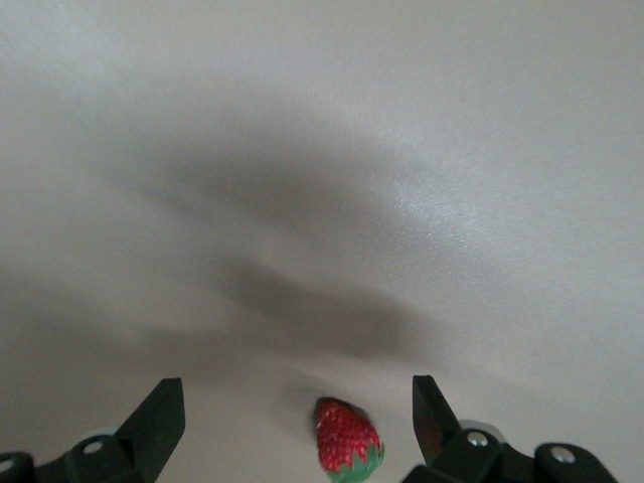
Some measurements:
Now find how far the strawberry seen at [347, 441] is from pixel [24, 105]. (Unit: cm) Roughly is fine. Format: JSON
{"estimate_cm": 21}
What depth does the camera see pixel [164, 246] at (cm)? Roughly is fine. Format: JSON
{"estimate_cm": 19}
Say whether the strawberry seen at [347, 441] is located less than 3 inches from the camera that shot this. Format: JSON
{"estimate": false}
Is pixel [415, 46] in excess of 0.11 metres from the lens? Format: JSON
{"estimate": true}
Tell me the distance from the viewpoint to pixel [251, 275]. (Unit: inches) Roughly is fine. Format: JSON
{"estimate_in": 7}
